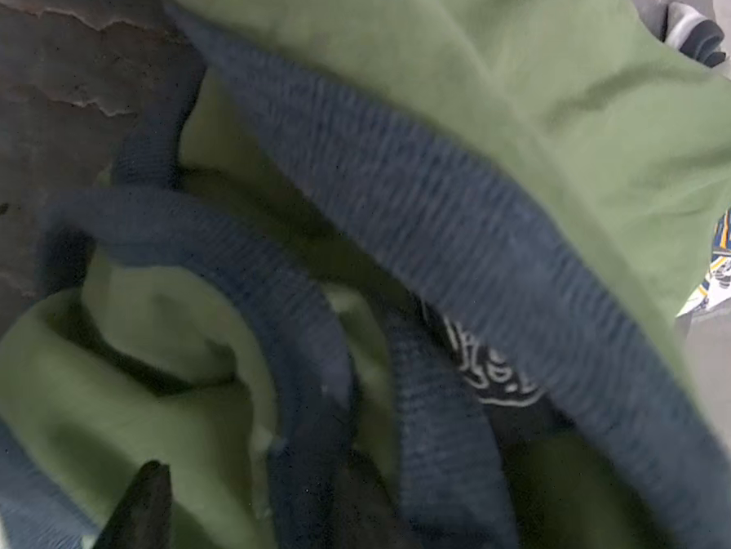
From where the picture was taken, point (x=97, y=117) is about 0.137 m away.
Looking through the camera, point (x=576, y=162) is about 0.369 m away.
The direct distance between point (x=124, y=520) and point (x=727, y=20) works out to 0.798 m.
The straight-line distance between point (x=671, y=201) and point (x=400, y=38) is 0.439 m.
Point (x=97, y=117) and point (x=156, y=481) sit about 0.098 m from each other.
